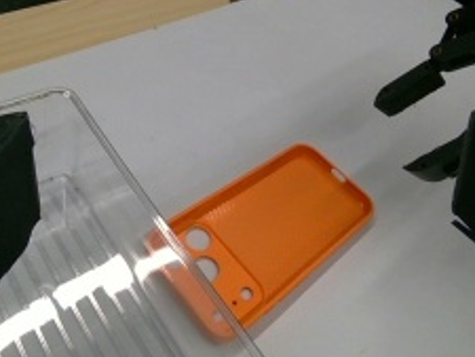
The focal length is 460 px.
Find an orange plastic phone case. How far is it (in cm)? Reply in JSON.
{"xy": [258, 233], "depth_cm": 29.4}
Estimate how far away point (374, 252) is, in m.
0.305
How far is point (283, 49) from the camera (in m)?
0.438
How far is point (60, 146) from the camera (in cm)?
28.0
